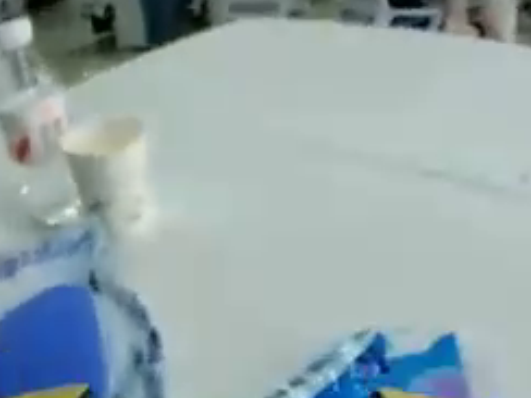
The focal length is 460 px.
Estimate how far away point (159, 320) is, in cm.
28.0
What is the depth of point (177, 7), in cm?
353.9
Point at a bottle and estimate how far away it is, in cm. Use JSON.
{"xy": [31, 105], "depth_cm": 33.2}
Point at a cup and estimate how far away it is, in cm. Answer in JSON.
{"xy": [109, 188], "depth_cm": 32.8}
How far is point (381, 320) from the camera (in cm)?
25.5
